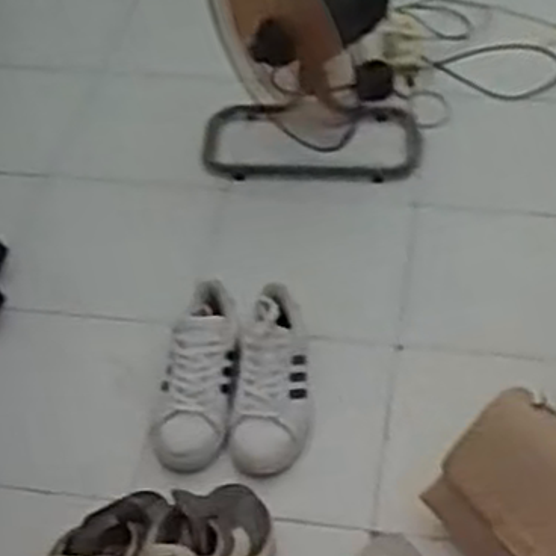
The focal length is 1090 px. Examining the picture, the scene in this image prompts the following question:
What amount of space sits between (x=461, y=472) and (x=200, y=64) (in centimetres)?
94.6

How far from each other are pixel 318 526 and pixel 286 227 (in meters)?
0.594

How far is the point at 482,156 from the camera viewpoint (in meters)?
1.730

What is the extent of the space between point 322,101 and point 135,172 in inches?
12.79

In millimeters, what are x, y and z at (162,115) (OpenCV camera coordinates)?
(-185, -260, 1771)

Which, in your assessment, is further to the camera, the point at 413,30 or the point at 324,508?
the point at 413,30

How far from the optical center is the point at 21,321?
1489 mm

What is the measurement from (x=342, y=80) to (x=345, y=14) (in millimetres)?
169

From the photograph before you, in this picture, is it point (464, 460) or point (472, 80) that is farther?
point (472, 80)

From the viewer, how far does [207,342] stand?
1350 mm

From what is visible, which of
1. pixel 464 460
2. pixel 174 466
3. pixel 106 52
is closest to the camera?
pixel 464 460

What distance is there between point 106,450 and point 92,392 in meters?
0.106

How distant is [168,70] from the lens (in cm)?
186.1

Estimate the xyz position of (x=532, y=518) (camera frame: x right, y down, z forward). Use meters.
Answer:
(0.266, 0.251, 1.122)

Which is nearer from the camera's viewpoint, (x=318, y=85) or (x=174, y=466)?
(x=174, y=466)

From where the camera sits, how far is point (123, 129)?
1.760 m

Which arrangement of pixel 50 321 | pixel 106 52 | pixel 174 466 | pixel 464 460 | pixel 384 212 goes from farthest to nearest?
pixel 106 52, pixel 384 212, pixel 50 321, pixel 174 466, pixel 464 460

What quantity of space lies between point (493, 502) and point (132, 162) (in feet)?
2.669

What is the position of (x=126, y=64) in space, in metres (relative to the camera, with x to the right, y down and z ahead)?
(-0.256, -0.361, 1.874)

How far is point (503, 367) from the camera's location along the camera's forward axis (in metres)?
1.412

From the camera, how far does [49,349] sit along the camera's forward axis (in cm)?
146.2

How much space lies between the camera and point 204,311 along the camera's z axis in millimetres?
1372

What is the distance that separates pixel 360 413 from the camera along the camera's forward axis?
1.289 meters
